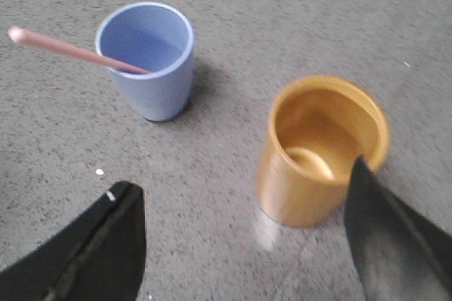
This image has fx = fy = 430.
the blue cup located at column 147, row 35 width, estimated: 0.075 m
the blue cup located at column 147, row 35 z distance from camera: 0.392 m
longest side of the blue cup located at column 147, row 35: 0.111 m
